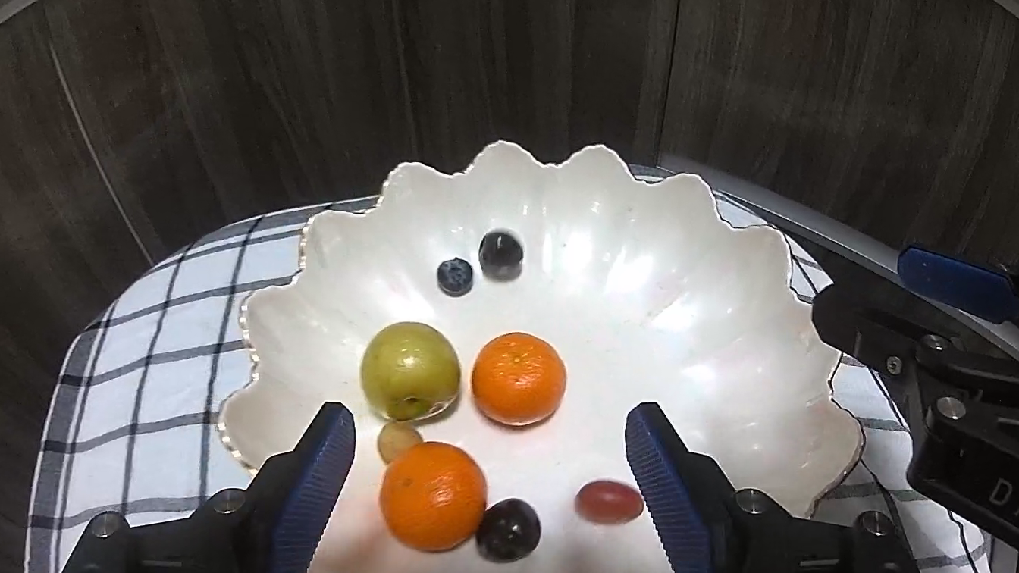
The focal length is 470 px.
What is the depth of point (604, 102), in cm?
50.0
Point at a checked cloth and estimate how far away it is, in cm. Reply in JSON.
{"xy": [147, 376], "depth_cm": 25.1}
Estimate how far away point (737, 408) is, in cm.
21.1
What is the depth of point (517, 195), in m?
0.289
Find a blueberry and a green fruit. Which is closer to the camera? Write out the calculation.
Blueberry: at (501, 256), depth ≈ 28.5 cm
Green fruit: at (409, 366), depth ≈ 20.4 cm
Comparison: 20.4 < 28.5
Closer: green fruit
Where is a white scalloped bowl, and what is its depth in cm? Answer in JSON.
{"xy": [656, 301], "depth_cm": 26.9}
